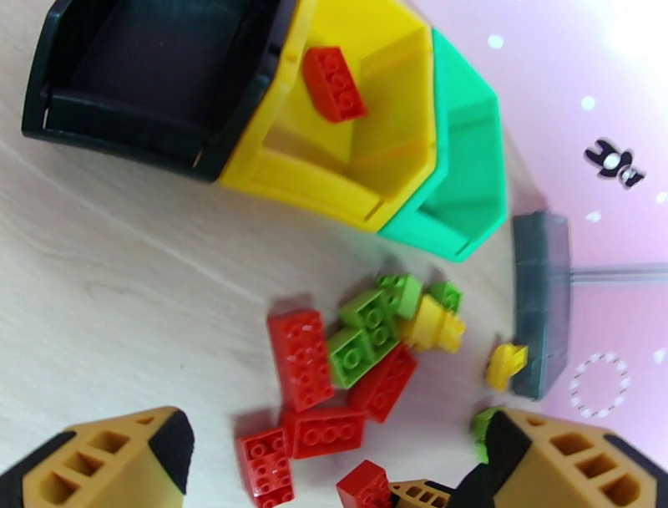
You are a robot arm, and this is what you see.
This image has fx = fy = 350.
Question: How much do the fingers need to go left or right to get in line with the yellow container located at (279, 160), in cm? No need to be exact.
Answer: Left by 3 centimetres

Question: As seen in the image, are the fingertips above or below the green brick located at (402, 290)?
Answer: Below

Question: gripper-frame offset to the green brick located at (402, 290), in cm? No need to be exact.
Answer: Right by 5 centimetres / down by 6 centimetres / forward by 17 centimetres

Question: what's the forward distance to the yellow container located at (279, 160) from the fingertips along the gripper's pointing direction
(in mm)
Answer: 128 millimetres

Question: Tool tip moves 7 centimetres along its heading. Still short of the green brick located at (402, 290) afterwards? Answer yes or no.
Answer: Yes

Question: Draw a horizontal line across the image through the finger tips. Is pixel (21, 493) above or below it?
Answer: Below

